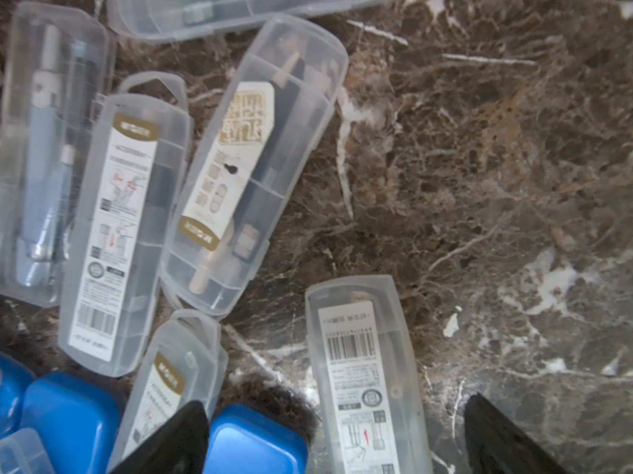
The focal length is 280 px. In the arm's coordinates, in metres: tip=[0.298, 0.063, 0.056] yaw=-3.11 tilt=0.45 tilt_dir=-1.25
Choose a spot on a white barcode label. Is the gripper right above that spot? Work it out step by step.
White barcode label: at (368, 448)
Where the gripper would land: (346, 371)
Error right in the picture: about 0.010 m
Error up in the picture: about -0.032 m
Picture right, in the arm's axes = (cos(yaw), sin(yaw)) = (cos(-3.11), sin(-3.11)) = (-1.000, -0.032)
Picture up, in the arm's axes = (-sin(yaw), cos(yaw)) = (0.032, -1.000)
Move = error right * picture right + error up * picture up = 0.010 * (-1.000, -0.032) + (-0.032) * (0.032, -1.000) = (-0.011, 0.032) m
Goal = tip + move = (0.298, 0.063) + (-0.011, 0.032) = (0.287, 0.095) m
Length of the move = sqrt((-0.011)^2 + 0.032^2) = 0.034 m
Lined up (within 0.02 m)? 0.034 >= 0.02, so no
